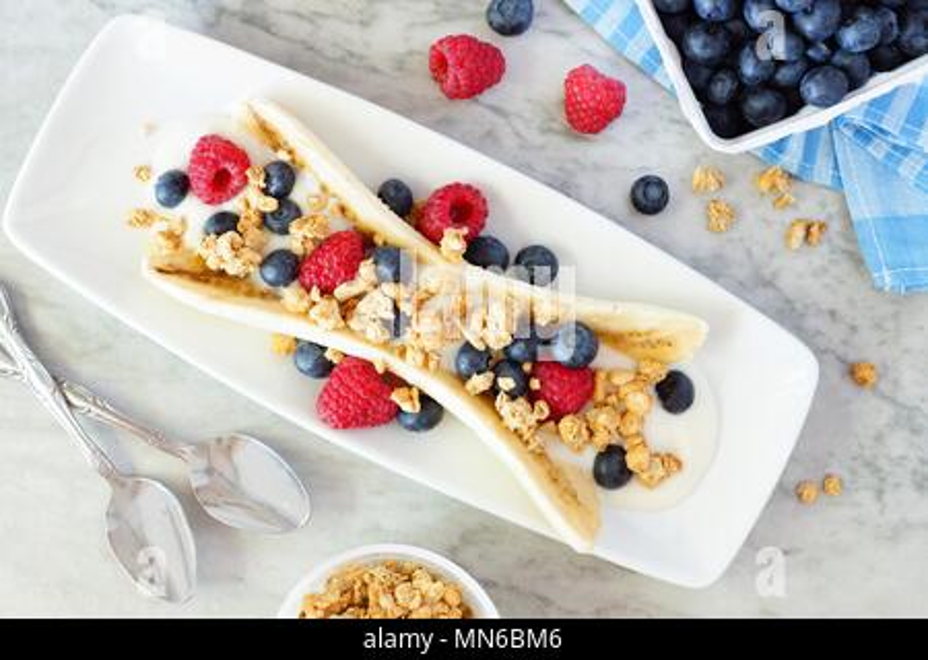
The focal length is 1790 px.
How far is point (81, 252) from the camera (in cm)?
65.6
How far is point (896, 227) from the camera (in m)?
0.67
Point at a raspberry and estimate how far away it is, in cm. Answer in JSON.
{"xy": [465, 64], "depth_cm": 66.1}
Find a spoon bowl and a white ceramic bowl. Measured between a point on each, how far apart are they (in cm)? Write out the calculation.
Spoon bowl: at (246, 485), depth ≈ 66.2 cm
White ceramic bowl: at (384, 555), depth ≈ 63.4 cm
Offset across the image ≈ 5.7 cm
Depth offset = 66.2 - 63.4 = 2.8 cm
Straight-line distance = √(offset across the image² + depth offset²) = √(5.7² + 2.8²) = 6.4 cm
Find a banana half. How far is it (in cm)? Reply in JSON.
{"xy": [440, 384], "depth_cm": 63.3}
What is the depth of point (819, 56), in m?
0.64
